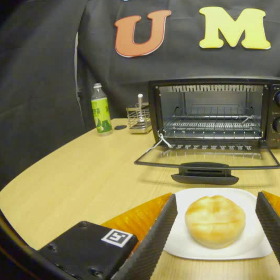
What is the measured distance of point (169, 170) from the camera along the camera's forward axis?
0.341m

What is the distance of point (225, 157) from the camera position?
336 millimetres

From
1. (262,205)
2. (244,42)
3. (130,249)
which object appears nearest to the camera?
(130,249)

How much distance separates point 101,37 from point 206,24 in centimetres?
57.9

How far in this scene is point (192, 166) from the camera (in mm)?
257

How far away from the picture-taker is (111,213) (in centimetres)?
25.1

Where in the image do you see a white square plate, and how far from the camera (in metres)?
[244,248], 0.128 metres

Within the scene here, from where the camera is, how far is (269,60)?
20.28 inches

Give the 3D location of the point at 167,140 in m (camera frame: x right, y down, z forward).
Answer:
(0.063, 0.001, 0.396)

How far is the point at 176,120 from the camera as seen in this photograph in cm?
48.7

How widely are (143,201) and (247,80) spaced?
32.5cm

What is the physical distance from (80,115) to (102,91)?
1.408 feet

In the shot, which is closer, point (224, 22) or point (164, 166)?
point (164, 166)

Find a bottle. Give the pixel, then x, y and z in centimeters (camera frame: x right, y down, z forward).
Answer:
(102, 110), at (-14.3, -11.2, 59.8)

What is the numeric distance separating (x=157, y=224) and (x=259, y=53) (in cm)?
82.5

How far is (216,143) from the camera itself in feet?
1.116

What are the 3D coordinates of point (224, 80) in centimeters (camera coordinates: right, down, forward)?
(15.9, -14.0, 29.3)

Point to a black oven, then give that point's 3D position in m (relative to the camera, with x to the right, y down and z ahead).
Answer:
(223, 111), at (0.270, -0.109, 0.510)

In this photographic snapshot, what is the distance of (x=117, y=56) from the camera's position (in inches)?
31.35

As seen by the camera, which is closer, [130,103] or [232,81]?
[232,81]

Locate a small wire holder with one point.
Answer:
(138, 119)
